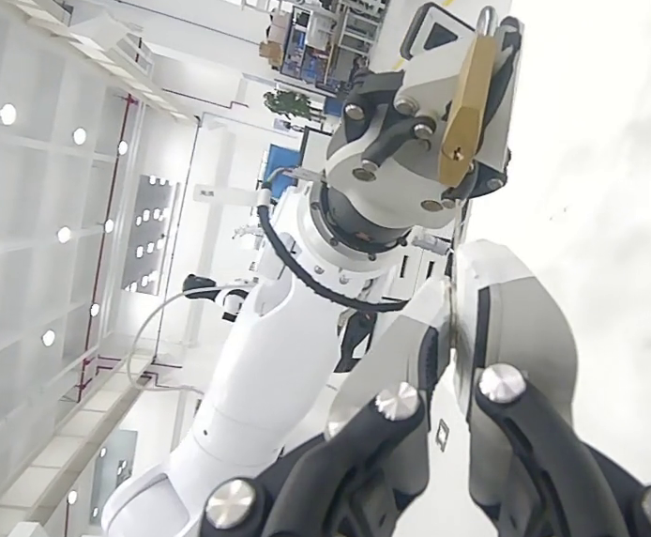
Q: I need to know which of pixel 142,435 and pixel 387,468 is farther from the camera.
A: pixel 142,435
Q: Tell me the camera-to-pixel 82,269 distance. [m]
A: 6.27m
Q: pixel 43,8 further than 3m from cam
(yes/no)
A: yes
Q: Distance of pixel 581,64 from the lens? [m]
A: 0.39m
